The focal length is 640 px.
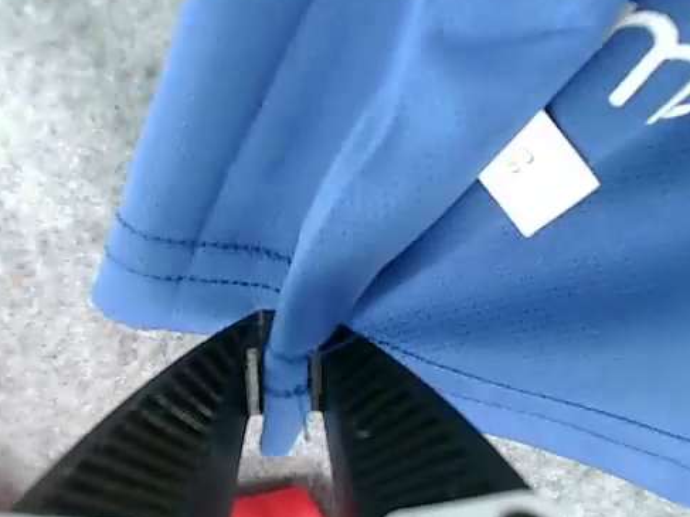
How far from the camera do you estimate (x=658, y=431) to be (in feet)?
0.480

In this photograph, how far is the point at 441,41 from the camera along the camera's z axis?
0.114 metres

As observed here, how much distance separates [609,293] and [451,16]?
0.066 meters

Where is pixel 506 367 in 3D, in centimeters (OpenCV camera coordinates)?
(3.5, 2.4, 14.2)

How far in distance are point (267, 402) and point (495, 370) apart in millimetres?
51

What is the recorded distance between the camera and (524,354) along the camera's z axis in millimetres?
141

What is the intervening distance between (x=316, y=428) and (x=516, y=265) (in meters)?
0.066

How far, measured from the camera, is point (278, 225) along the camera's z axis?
0.135 metres

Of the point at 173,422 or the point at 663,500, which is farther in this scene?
the point at 663,500

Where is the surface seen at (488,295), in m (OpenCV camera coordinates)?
(0.030, 0.008, 0.137)

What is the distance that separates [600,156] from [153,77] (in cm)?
9.0

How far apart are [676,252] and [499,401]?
4.9 cm

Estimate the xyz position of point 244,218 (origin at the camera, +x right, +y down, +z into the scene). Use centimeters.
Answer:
(-2.1, -0.8, 13.4)

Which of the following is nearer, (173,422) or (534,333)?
(173,422)

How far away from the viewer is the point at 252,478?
0.169m

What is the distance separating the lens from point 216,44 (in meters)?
0.113

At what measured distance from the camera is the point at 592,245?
13.3 centimetres

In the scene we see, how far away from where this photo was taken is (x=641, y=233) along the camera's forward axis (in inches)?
5.18

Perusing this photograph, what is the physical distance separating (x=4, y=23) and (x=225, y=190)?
5.4 centimetres

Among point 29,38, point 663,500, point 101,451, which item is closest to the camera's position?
point 101,451

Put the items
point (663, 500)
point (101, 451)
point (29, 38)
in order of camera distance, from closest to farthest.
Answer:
point (101, 451) < point (29, 38) < point (663, 500)

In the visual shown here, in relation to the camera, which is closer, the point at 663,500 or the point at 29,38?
the point at 29,38

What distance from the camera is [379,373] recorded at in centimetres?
11.1
